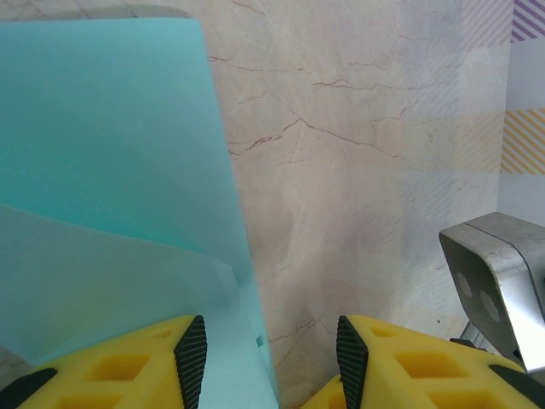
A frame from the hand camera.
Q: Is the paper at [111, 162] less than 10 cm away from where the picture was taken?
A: Yes
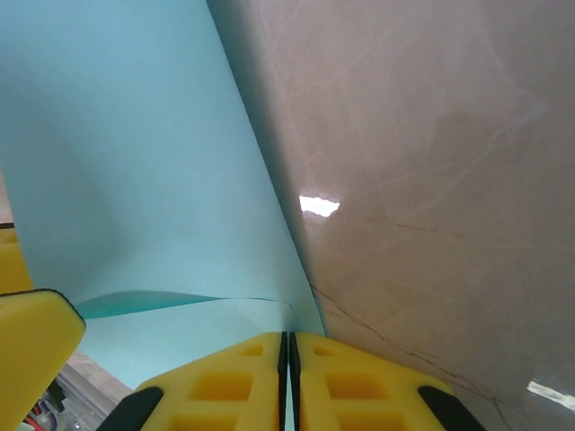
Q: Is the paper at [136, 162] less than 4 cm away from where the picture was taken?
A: No
